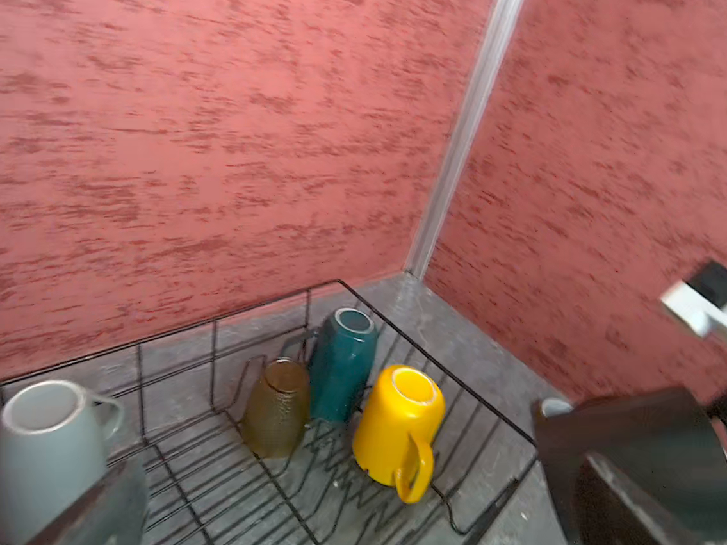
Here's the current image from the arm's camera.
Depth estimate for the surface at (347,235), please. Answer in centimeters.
around 80.6 centimeters
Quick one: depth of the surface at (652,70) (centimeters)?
around 64.7 centimeters
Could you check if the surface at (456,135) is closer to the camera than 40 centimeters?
nope
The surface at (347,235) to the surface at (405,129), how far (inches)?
around 8.3 inches
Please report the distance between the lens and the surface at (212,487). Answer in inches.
around 17.5 inches
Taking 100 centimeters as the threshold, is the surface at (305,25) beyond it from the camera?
nope
